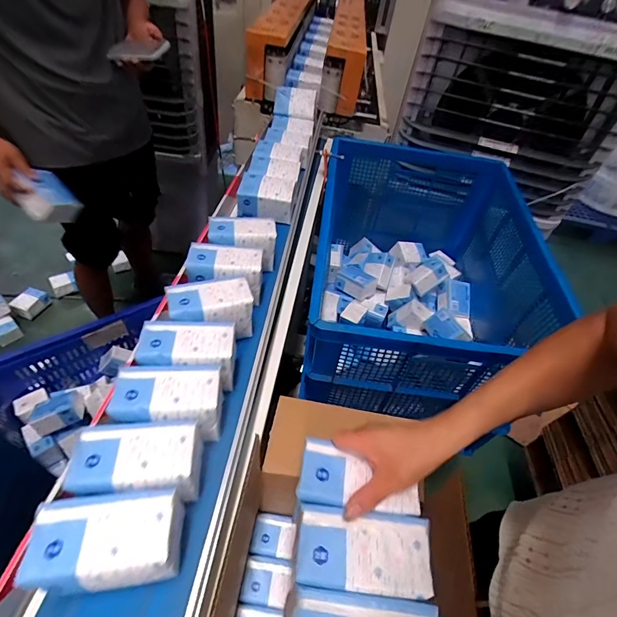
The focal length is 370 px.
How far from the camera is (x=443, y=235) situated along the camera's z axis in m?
1.356

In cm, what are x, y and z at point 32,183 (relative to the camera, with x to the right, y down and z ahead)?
(-60.5, -27.4, 81.0)

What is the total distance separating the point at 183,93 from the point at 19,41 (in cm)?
62.2

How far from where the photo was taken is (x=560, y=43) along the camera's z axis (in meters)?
0.676

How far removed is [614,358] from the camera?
34.6 centimetres

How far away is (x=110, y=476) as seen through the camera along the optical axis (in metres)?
0.367

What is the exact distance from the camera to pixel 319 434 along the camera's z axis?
1.758 feet

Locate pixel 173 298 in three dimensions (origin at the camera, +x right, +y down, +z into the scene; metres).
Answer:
(-0.192, -0.015, 0.525)

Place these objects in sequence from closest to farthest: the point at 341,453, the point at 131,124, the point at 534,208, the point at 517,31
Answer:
the point at 341,453
the point at 517,31
the point at 131,124
the point at 534,208

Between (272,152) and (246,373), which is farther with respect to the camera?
(272,152)

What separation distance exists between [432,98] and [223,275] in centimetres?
90.9

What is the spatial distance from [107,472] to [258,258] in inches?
14.06

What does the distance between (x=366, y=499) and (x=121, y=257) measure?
1.634 metres

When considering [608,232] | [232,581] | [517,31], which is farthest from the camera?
[608,232]

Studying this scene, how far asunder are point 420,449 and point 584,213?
2.024 m

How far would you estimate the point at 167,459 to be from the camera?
1.246 ft

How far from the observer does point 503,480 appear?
133.7 centimetres

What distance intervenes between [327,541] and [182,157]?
1.408 metres

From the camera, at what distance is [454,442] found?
0.363 m

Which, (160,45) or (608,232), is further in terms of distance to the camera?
(608,232)

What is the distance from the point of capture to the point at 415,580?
0.312 meters

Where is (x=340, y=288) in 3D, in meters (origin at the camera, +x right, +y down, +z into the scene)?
(0.107, -0.067, 1.247)
